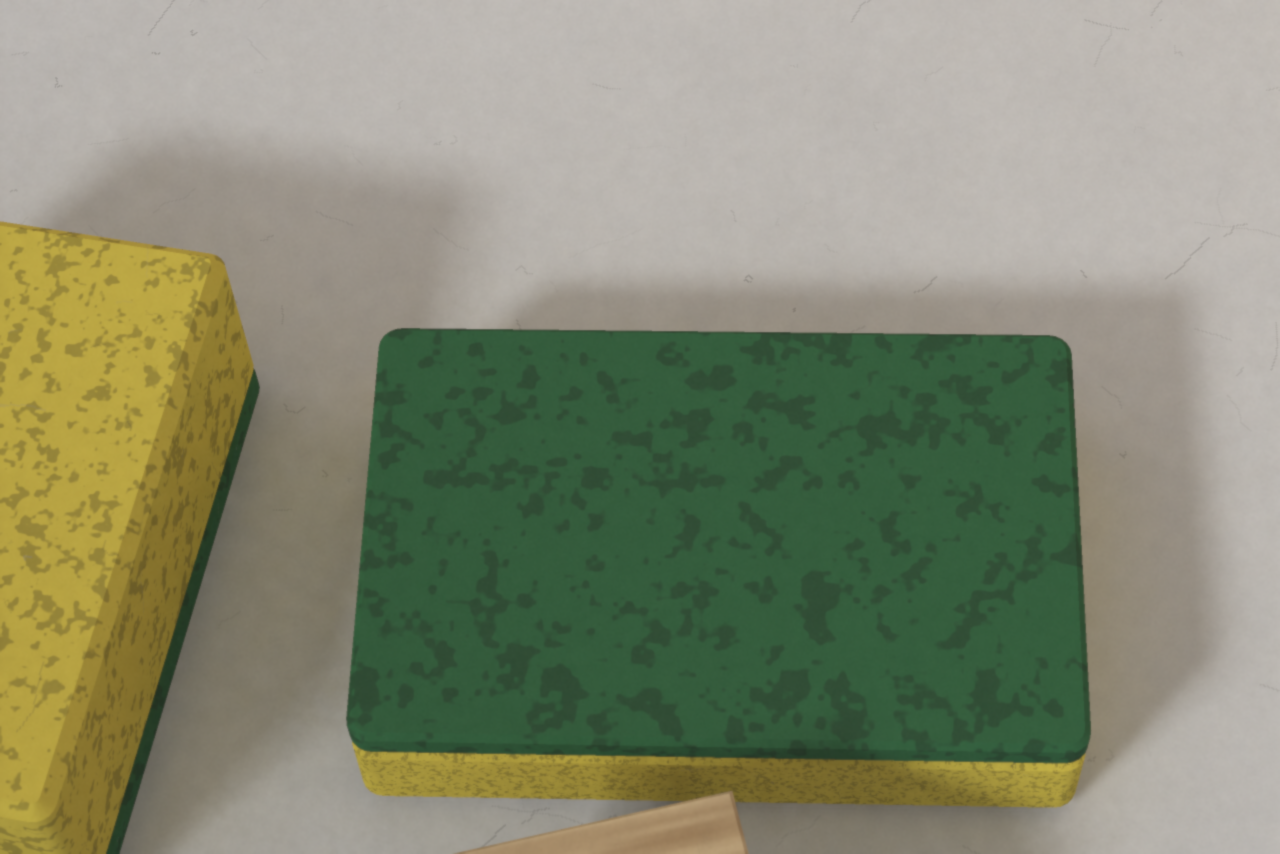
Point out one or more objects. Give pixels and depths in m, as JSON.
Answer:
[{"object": "sponge", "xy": [722, 568], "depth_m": 0.431}]

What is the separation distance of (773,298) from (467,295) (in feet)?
0.170

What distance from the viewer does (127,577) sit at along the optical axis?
0.417 meters

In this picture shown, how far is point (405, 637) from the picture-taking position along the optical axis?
0.426 metres

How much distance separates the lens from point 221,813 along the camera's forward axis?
0.439 meters

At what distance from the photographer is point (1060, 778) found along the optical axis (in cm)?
42.4

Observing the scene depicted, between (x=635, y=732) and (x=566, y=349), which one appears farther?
(x=566, y=349)

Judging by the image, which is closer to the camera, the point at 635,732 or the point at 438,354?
the point at 635,732

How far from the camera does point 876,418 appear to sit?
443mm

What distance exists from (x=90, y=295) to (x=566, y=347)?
0.074 metres

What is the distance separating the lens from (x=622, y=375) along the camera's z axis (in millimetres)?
448

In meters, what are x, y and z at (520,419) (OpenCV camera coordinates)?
(-0.019, -0.001, 0.444)

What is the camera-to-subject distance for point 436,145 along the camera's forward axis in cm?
50.0

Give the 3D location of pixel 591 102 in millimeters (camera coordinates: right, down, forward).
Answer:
(-9, -57, 503)

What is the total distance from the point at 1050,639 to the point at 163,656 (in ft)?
0.446

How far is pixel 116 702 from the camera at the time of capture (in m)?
0.421

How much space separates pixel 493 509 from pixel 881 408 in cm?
6.2
